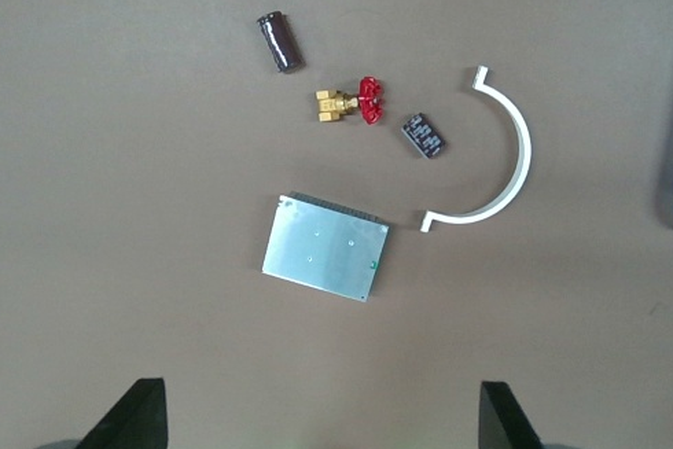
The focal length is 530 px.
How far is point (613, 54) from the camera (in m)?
0.588
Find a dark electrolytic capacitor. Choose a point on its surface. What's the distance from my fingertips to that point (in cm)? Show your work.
Where the fingertips would meet: pixel (322, 410), depth ≈ 16.4 cm
Dark electrolytic capacitor: pixel (274, 24), depth ≈ 58.3 cm
Forward = object depth − fingertip depth = 58.3 − 16.4 = 41.9 cm
Right of the fingertips ≈ -8.0 cm
Down from the fingertips ≈ -26.5 cm
Total distance = √(forward² + right² + down²) = √(41.9² + (-8.0)² + (-26.5)²) = 50.2 cm
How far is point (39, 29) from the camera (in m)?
0.627
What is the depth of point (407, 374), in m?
0.693
